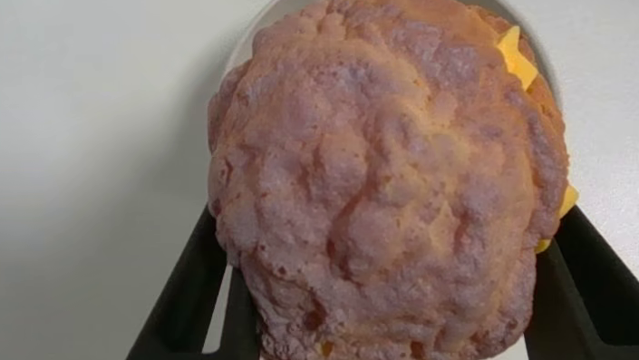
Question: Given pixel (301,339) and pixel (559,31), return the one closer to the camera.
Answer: pixel (301,339)

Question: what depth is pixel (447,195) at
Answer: approx. 79 mm

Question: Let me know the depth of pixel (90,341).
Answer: approx. 268 mm

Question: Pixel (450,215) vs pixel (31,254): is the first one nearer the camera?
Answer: yep

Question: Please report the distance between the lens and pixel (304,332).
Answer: approx. 87 mm

